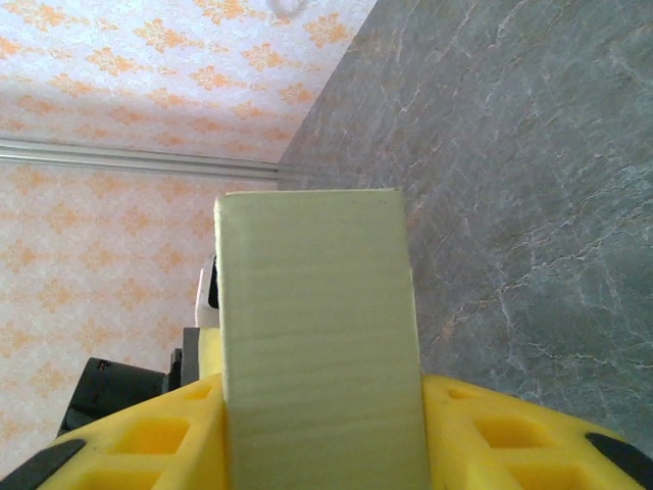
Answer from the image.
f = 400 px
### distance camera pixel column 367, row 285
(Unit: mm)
82 mm

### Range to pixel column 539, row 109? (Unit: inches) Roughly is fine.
9 in

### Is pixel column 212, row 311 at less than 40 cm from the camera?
yep

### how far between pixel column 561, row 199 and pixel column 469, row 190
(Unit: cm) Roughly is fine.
7 cm

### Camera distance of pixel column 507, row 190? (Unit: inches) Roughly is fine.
10 in

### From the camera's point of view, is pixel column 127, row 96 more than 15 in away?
yep

